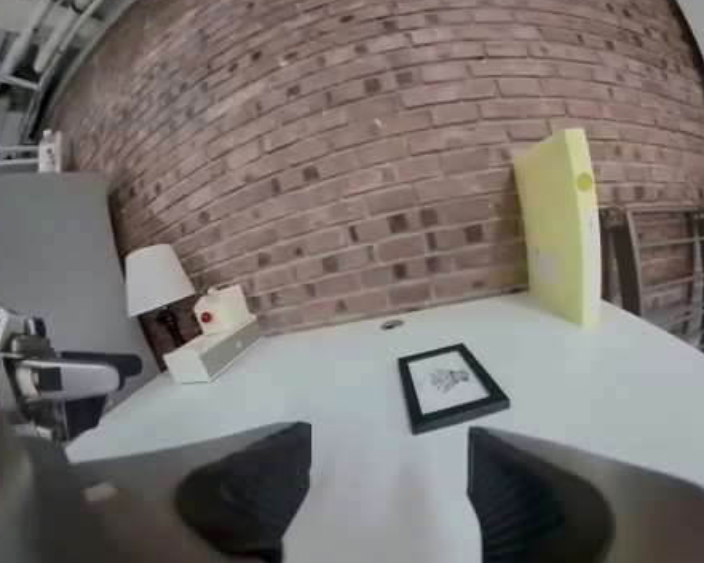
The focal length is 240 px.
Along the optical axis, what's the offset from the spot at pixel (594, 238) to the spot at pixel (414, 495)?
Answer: approximately -10.9 centimetres
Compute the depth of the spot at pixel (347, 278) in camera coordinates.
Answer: approximately 63.1 centimetres
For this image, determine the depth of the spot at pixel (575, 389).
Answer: approximately 18.9 centimetres
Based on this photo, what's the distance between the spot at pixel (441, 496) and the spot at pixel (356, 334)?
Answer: approximately 42.0 centimetres
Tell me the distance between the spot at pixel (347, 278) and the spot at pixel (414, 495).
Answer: approximately 51.6 centimetres
